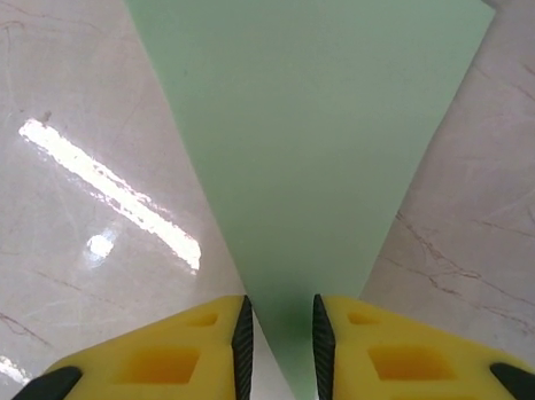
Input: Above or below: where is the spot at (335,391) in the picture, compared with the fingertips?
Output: below
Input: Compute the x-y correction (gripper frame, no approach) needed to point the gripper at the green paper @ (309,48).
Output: 0.6cm to the right and 4.8cm up
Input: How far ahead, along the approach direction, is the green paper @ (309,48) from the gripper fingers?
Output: 3.2cm
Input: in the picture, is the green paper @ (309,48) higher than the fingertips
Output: yes
